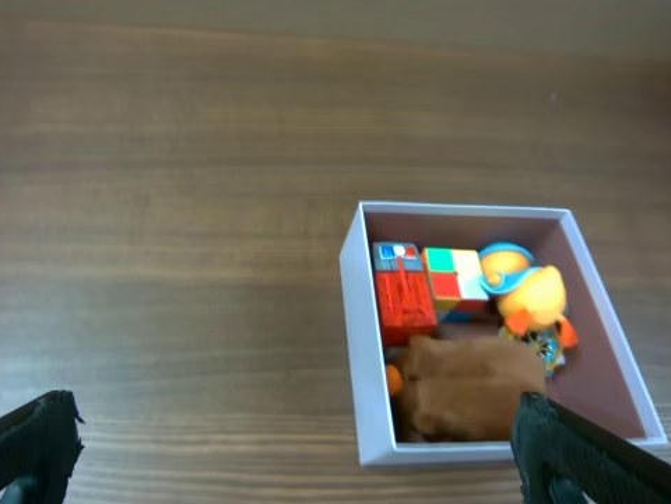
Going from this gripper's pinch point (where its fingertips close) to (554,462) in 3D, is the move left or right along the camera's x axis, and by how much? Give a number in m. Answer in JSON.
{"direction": "right", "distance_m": 0.048}

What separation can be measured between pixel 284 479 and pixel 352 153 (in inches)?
13.59

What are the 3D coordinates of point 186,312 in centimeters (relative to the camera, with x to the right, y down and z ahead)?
(-13.3, 5.4, 39.5)

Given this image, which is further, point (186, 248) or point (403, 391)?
point (186, 248)

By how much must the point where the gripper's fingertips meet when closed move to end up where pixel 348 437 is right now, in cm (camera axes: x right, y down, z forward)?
(1.9, 11.5, 27.2)

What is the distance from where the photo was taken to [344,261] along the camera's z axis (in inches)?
16.83

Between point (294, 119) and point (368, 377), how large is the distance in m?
0.328

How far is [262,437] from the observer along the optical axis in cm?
35.4

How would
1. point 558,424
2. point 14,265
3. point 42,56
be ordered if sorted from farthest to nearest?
point 42,56
point 14,265
point 558,424

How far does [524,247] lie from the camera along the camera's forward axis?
45.0 cm

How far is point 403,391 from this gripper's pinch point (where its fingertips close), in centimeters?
27.6

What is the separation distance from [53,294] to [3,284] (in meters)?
0.046

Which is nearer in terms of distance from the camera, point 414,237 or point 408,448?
point 408,448

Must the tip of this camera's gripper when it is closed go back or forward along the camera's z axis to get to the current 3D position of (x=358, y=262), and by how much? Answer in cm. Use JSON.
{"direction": "forward", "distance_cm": 27.9}

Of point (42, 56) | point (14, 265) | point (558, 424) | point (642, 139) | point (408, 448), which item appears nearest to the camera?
point (558, 424)

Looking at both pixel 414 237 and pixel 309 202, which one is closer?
pixel 414 237

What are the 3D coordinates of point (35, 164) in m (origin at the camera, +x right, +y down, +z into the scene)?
(-0.313, -0.091, 0.447)

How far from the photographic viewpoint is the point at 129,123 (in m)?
0.495

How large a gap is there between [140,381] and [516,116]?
54.0 centimetres

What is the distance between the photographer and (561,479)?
0.084 metres

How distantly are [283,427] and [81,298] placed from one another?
20.9 centimetres

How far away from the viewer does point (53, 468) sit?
8.2 cm

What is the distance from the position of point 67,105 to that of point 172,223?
0.681 feet

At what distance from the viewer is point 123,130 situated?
0.488 meters

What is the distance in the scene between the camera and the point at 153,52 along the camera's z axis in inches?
22.04

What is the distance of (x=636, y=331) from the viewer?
46.7 centimetres

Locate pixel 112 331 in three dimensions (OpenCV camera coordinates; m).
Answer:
(-0.192, 0.068, 0.375)
